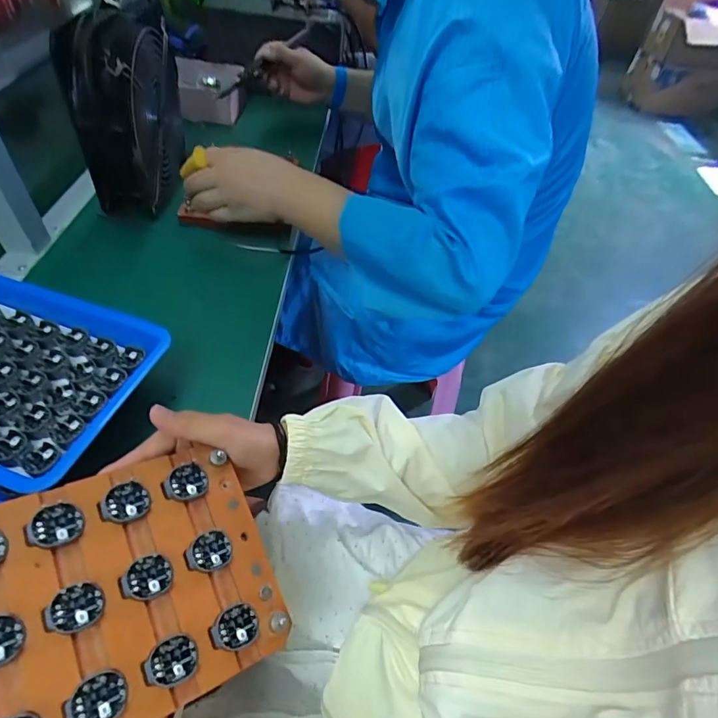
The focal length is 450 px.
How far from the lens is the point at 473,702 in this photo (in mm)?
205

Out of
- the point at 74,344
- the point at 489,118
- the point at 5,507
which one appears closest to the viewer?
the point at 5,507

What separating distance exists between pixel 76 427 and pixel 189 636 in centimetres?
18.7

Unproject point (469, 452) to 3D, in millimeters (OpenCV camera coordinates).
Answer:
(94, 81, 386)

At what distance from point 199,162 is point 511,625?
0.522 meters

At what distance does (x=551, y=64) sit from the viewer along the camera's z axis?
0.453 meters

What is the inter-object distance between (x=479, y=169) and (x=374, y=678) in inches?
17.93

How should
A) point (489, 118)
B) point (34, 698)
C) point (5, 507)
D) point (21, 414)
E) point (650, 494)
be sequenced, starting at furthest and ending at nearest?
point (489, 118) > point (21, 414) > point (5, 507) > point (34, 698) > point (650, 494)

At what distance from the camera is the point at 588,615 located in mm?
207

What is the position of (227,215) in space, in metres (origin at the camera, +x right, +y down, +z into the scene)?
(-0.156, -0.166, 0.531)

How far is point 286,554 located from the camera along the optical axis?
0.412 meters

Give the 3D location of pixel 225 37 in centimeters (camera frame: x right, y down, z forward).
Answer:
(-26.0, -61.7, 89.3)

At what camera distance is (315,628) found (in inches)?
15.95

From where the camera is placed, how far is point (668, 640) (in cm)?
17.2

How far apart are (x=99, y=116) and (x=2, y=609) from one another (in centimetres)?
49.3

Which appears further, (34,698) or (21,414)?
(21,414)

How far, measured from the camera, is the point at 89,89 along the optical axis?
1.580 feet

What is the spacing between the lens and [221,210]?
1.719ft

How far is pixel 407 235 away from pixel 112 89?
35.1cm

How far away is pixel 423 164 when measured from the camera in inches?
19.00

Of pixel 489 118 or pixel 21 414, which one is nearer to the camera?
pixel 21 414

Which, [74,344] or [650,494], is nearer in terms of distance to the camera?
[650,494]

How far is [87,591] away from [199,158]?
0.445 meters
